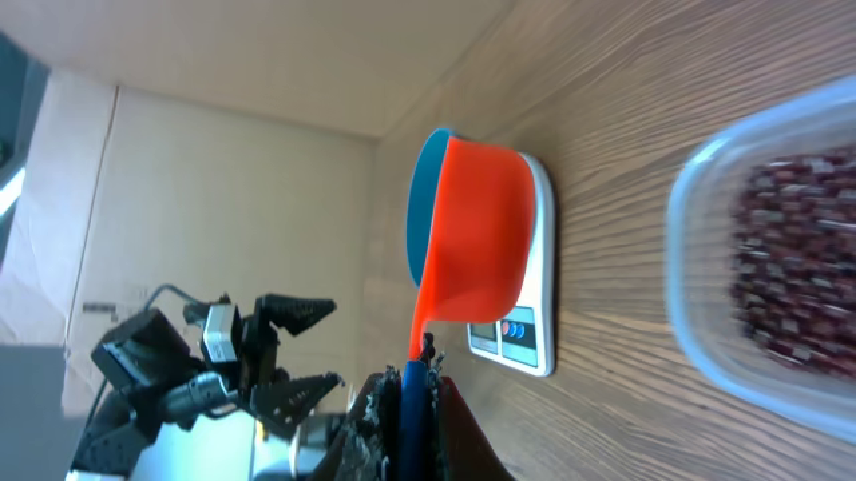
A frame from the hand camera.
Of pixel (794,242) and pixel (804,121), pixel (804,121) is higher.
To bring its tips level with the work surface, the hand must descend 216 mm.
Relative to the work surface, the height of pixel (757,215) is 47 mm.
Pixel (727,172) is 61 mm above the work surface.
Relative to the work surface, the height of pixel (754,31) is 0 mm.
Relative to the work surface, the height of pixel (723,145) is 71 mm.
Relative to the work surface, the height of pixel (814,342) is 44 mm.
